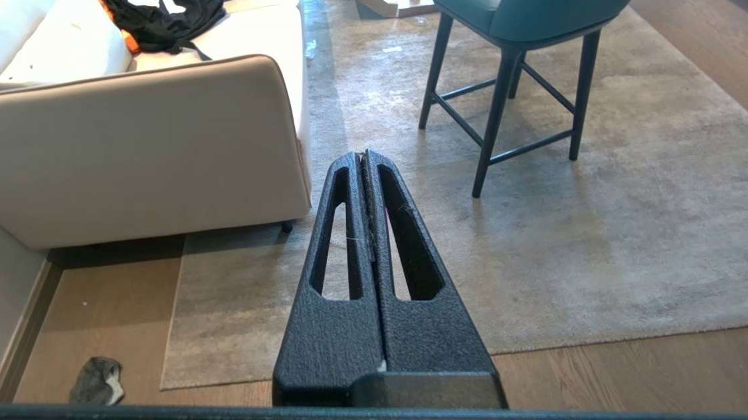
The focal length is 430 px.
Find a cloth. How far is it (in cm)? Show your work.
Location: (95, 381)
Edges: (75, 380), (120, 381)
Size in the image = sqrt((120 - 75)**2 + (381 - 380)**2) = 45 px
Actual size ~ 11.3 cm
Depth = focal length * actual size / size in the image = 430 * 11.3 / 45 = 108.0 cm
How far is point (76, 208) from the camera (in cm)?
112.6
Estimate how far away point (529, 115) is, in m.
1.59
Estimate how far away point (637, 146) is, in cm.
144.6
